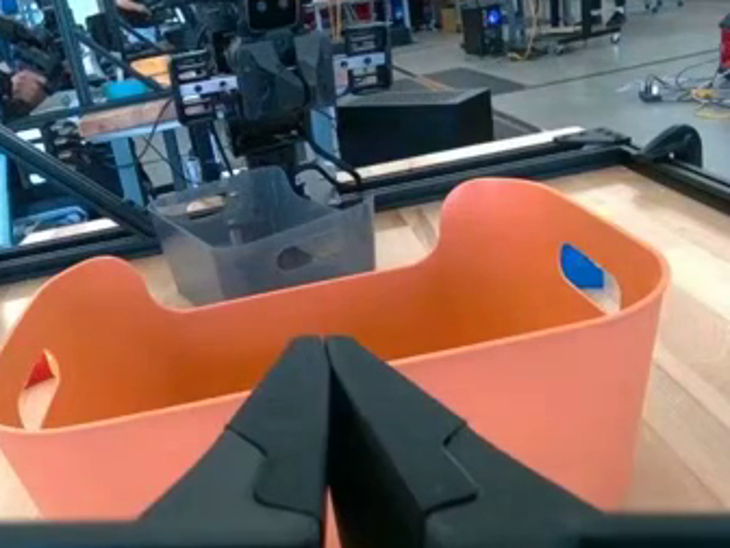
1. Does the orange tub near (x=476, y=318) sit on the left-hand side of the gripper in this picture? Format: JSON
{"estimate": false}
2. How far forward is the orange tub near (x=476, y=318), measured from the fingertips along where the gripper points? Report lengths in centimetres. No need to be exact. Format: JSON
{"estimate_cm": 27}
